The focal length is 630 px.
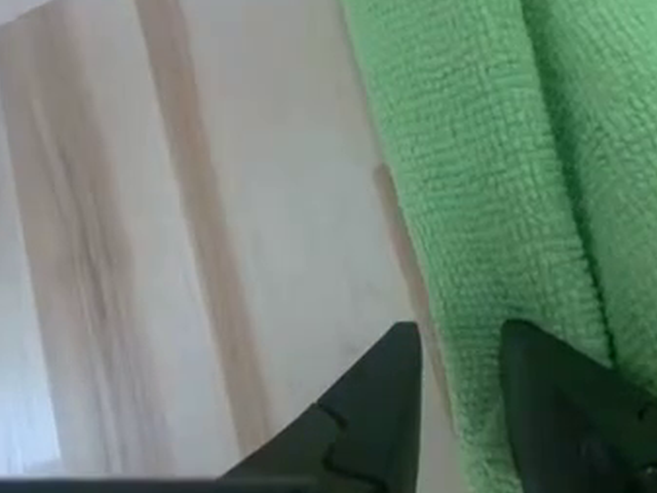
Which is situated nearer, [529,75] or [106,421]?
[529,75]

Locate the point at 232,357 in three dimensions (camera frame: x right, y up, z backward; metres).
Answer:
(-0.020, -0.024, -0.139)

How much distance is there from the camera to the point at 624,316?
0.094m

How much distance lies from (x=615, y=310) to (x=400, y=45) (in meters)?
0.061

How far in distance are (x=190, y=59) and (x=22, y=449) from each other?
0.099m

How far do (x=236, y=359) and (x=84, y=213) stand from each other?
0.054 meters

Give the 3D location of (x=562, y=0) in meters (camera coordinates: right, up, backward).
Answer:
(0.040, 0.042, -0.103)

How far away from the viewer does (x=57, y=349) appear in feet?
0.513

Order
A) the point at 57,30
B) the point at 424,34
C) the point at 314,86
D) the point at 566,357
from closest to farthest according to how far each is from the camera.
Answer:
the point at 566,357 → the point at 424,34 → the point at 314,86 → the point at 57,30

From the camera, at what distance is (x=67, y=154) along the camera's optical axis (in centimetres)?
16.3

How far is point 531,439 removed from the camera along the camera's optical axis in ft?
0.297

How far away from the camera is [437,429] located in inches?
4.53

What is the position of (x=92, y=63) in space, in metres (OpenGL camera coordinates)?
(-0.058, 0.046, -0.165)

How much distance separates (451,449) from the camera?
0.114 metres

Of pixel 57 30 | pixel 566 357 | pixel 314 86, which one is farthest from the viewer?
pixel 57 30

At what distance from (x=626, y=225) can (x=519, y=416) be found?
0.034m

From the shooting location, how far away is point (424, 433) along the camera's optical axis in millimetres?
116

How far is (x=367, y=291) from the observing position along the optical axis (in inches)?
5.08

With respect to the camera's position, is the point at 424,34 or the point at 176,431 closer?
the point at 424,34

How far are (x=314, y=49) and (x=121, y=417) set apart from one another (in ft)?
0.304

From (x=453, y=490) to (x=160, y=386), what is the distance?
0.068 metres

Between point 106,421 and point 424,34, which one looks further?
point 106,421

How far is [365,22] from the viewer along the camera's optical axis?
12.2 cm
